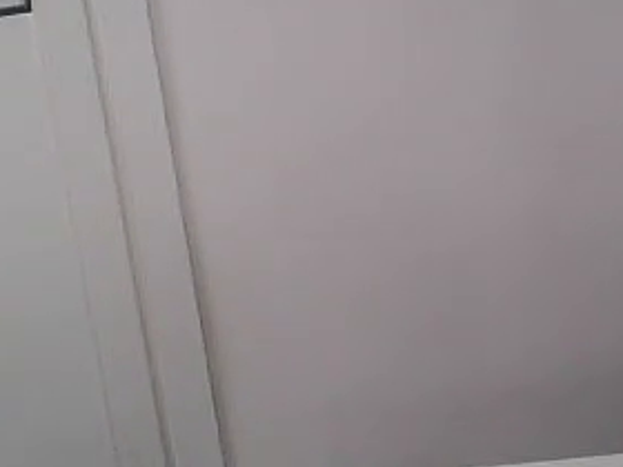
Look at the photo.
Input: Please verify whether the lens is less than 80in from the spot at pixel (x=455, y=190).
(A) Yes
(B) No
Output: (A)
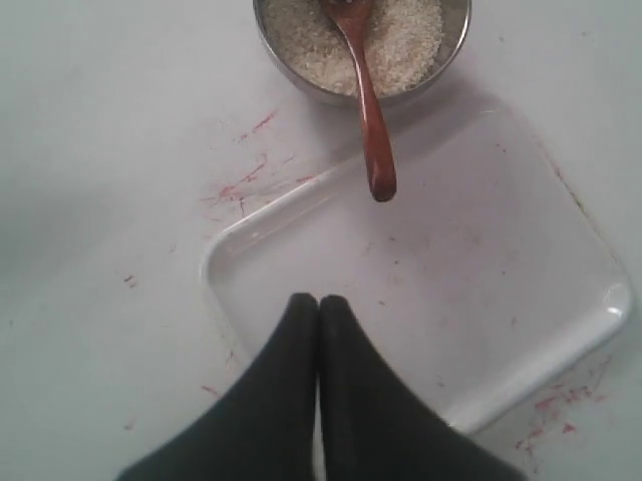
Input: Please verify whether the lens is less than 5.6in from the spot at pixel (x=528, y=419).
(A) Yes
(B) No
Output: (B)
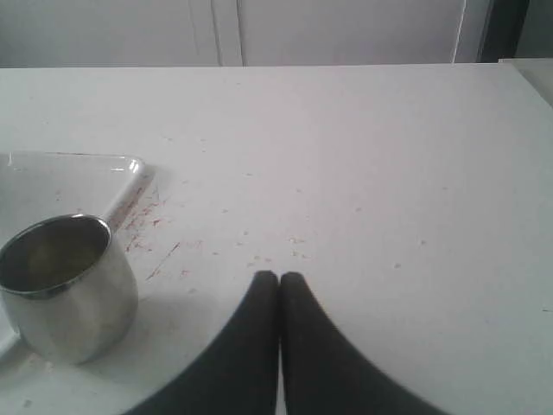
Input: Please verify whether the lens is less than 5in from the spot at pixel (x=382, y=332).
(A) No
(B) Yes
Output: (A)
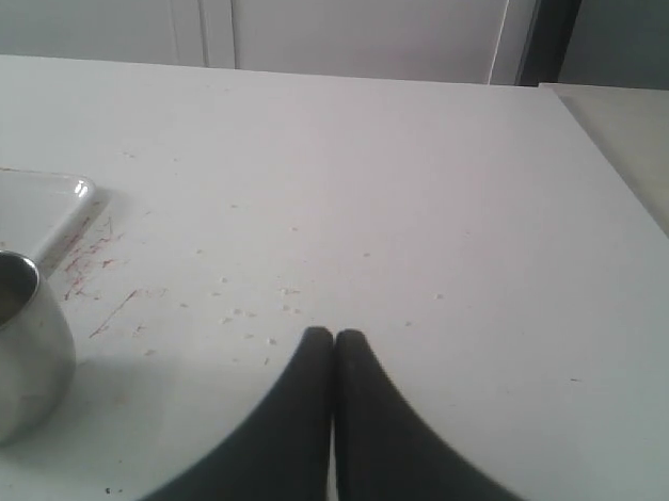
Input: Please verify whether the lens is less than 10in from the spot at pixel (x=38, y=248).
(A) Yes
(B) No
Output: (B)
